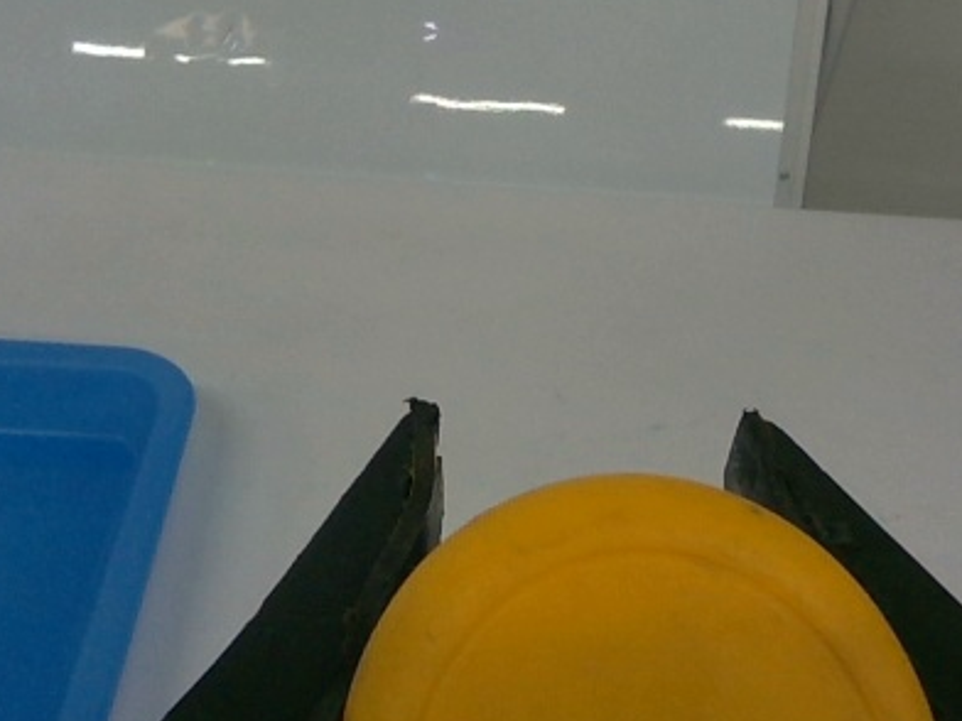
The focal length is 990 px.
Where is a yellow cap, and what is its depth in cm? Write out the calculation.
Location: (622, 631)
Edge pixels: (376, 632), (892, 632)
Span in the image = 892 - 376 = 516 px
Actual span ≈ 3.6 cm
Depth = focal length × actual span / span in the image = 990 × 3.6 / 516 = 6.9 cm
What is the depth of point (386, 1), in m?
0.589
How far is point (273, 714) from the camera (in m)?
0.062
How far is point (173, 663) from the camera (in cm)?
31.8
